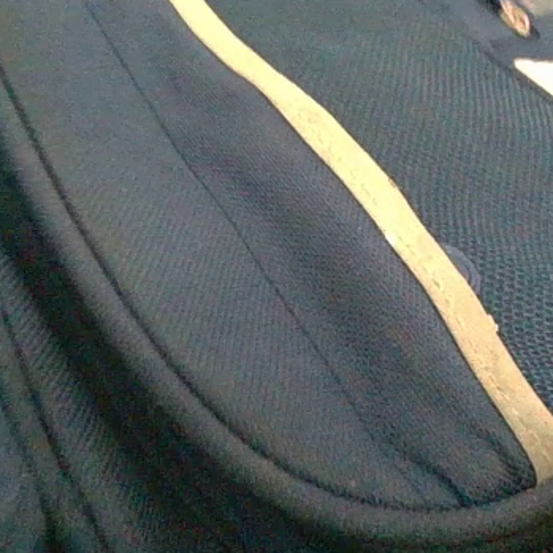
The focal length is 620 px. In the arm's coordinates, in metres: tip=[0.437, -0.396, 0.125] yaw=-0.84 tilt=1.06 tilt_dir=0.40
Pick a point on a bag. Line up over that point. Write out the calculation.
Bag: at (125, 341)
Going straight down, the gripper lands at: (284, 489)
Gap right in the image ≈ -0.026 m
Gap up in the image ≈ 0.021 m
Image right, in the arm's axes = (cos(yaw), sin(yaw)) = (cos(-0.84), sin(-0.84)) = (0.667, -0.745)
Image up, in the arm's axes = (-sin(yaw), cos(yaw)) = (0.745, 0.667)
Move = gap right × image right + gap up × image up = -0.026 × (0.667, -0.745) + 0.021 × (0.745, 0.667) = (-0.002, 0.033) m
Goal = tip + move = (0.437, -0.396) + (-0.002, 0.033) = (0.435, -0.363) m
Length of the move = √((-0.002)² + 0.033²) = 0.033 m
Lined up before moving (within 0.02 m)? 0.033 ≥ 0.02, so no
